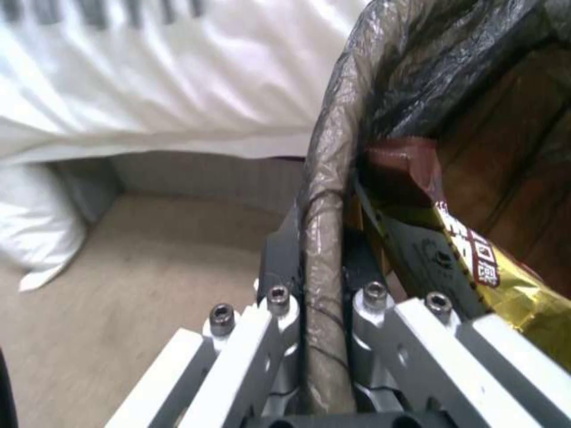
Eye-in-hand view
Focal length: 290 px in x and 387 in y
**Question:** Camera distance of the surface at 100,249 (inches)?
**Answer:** 28.0in

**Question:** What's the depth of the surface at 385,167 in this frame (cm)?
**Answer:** 13.9cm

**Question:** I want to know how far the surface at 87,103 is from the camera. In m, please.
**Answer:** 0.484m

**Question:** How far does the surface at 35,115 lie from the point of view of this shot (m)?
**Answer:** 0.508m

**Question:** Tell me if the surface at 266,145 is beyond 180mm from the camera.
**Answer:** yes

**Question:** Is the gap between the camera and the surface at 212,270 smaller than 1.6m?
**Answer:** yes

